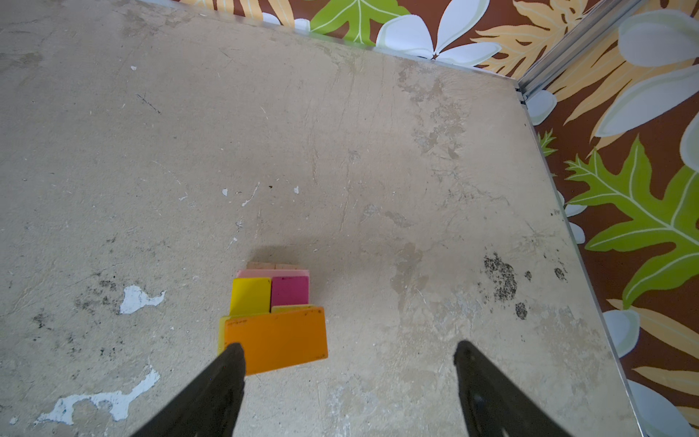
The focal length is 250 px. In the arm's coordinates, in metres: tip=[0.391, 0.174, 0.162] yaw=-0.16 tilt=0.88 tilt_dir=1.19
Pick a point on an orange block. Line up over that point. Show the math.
Orange block: pixel (282, 340)
Where the gripper would land: (318, 344)
Offset right in the image ≈ -0.022 m
Offset up in the image ≈ 0.003 m
Image right, in the arm's axes = (cos(yaw), sin(yaw)) = (cos(-0.16), sin(-0.16)) = (0.987, -0.159)
Image up, in the arm's axes = (-sin(yaw), cos(yaw)) = (0.159, 0.987)
Move = offset right × image right + offset up × image up = -0.022 × (0.987, -0.159) + 0.003 × (0.159, 0.987) = (-0.021, 0.006) m
New position = tip + move = (0.391, 0.174) + (-0.021, 0.006) = (0.370, 0.180) m
Distance to move = √((-0.021)² + 0.006²) = 0.022 m
Already lined up (within 0.02 m)? 0.022 ≥ 0.02, so no
